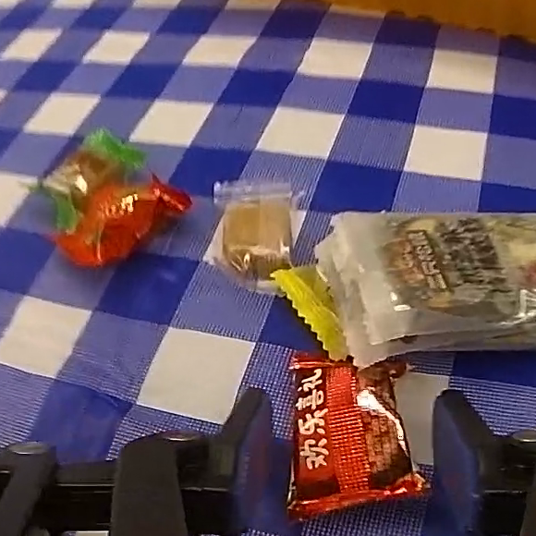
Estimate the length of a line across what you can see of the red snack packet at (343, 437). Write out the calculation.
Real span ~ 2.7 cm
Edge pixels: (293, 437), (407, 437)
Apparent span = 407 - 293 = 114 px
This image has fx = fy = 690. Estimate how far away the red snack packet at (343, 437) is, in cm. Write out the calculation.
Distance from the camera = focal length * real span / apparent span = 690 * 2.7 / 114 = 16.3 cm
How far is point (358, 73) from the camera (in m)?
0.291
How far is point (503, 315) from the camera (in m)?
0.171
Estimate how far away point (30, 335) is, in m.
0.202
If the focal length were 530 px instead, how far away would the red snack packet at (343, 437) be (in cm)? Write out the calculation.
Distance from the camera = focal length * real span / apparent span = 530 * 2.7 / 114 = 12.6 cm
